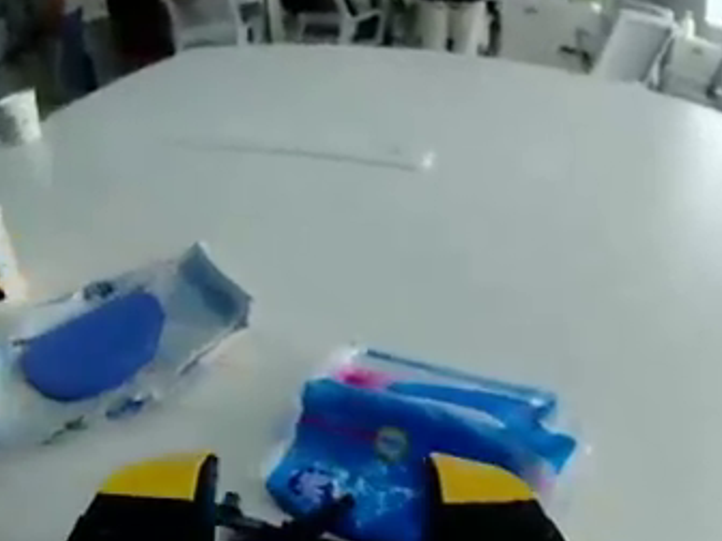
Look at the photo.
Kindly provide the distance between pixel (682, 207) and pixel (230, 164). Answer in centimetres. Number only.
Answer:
51.1
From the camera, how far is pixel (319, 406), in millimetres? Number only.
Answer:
205
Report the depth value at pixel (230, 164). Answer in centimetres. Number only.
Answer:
47.7
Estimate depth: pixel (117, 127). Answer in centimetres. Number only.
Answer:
61.1
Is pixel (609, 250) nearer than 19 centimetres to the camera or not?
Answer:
No.
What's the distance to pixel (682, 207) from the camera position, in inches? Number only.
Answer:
16.4
